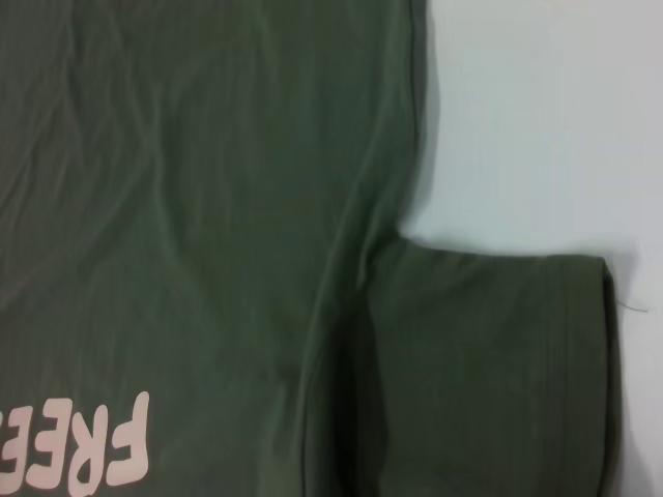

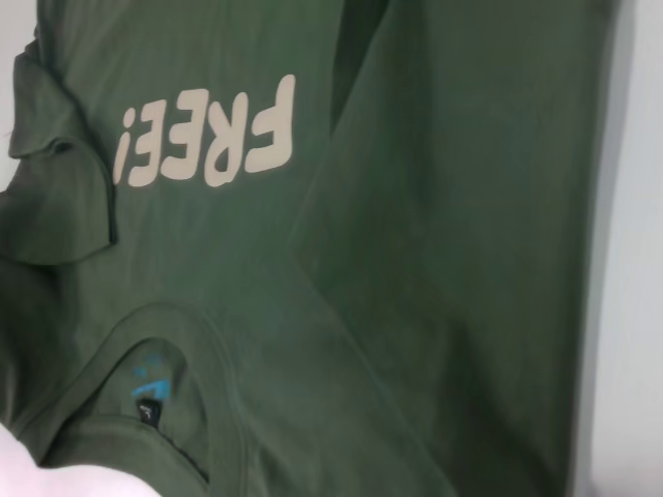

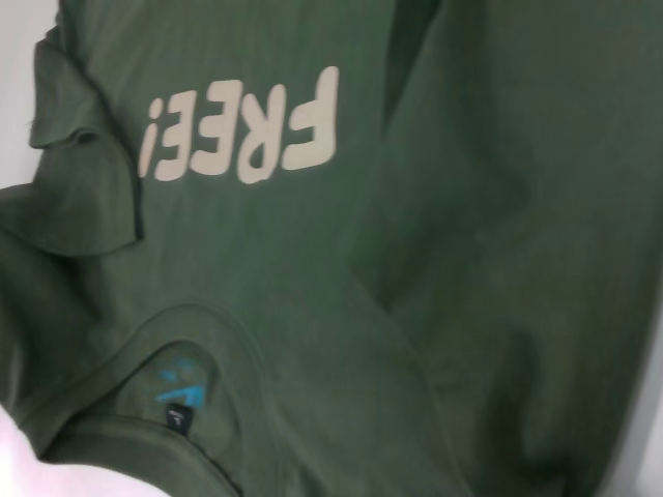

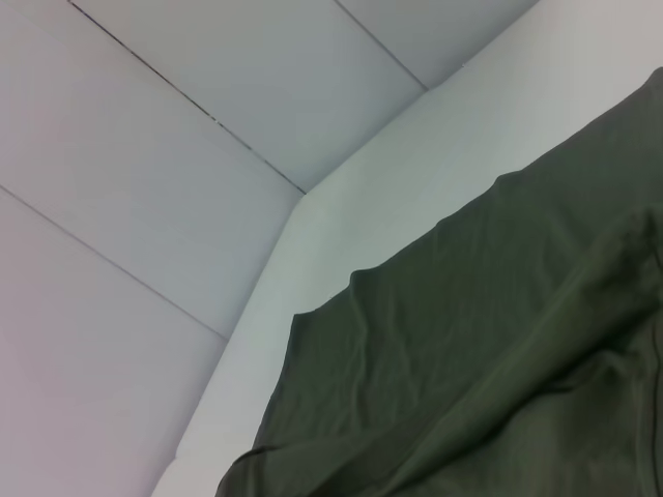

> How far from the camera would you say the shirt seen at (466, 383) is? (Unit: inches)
The estimated depth of the shirt seen at (466, 383) from the camera is 18.2 inches.
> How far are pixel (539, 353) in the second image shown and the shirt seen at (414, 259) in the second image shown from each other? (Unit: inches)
In the real scene, pixel (539, 353) in the second image shown and the shirt seen at (414, 259) in the second image shown are separated by 2.3 inches, point to point.
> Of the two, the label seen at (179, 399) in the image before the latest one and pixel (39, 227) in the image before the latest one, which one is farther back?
Between the label seen at (179, 399) in the image before the latest one and pixel (39, 227) in the image before the latest one, the object deeper in the scene is pixel (39, 227) in the image before the latest one.
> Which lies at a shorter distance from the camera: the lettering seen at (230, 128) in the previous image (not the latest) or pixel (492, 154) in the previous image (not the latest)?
Measured from the camera, the closer of the lettering seen at (230, 128) in the previous image (not the latest) and pixel (492, 154) in the previous image (not the latest) is pixel (492, 154) in the previous image (not the latest).
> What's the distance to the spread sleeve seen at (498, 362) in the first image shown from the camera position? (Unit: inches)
Seen from the camera, the spread sleeve seen at (498, 362) in the first image shown lies at a depth of 9.2 inches.
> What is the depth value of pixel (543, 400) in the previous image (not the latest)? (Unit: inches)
From the lens, pixel (543, 400) in the previous image (not the latest) is about 7.8 inches away.
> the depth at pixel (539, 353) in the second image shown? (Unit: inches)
Pixel (539, 353) in the second image shown lies at roughly 8.1 inches from the camera.
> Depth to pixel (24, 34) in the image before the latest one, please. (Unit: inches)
From the lens, pixel (24, 34) in the image before the latest one is about 23.1 inches away.
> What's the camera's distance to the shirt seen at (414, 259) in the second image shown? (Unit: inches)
The camera depth at the shirt seen at (414, 259) in the second image shown is 9.3 inches.
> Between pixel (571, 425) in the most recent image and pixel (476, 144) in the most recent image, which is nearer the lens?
Looking at pixel (476, 144) in the most recent image and pixel (571, 425) in the most recent image, what sits nearer the lens is pixel (571, 425) in the most recent image.
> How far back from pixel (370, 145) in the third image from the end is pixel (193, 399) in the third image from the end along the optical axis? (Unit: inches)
Relative to the camera, pixel (193, 399) in the third image from the end is deeper than pixel (370, 145) in the third image from the end by 2.8 inches.
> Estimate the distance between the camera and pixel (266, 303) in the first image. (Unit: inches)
The depth of pixel (266, 303) in the first image is 12.2 inches.
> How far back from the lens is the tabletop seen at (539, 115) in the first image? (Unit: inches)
Judging by eye, the tabletop seen at (539, 115) in the first image is 10.1 inches from the camera.
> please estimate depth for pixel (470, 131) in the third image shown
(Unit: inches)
Judging by eye, pixel (470, 131) in the third image shown is 8.8 inches from the camera.
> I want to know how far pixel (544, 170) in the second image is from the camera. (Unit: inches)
The depth of pixel (544, 170) in the second image is 8.3 inches.
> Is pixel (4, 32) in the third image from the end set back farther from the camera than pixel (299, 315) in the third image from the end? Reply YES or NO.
YES
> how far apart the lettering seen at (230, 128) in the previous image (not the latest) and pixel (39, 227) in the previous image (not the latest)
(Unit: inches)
The straight-line distance between the lettering seen at (230, 128) in the previous image (not the latest) and pixel (39, 227) in the previous image (not the latest) is 7.6 inches.
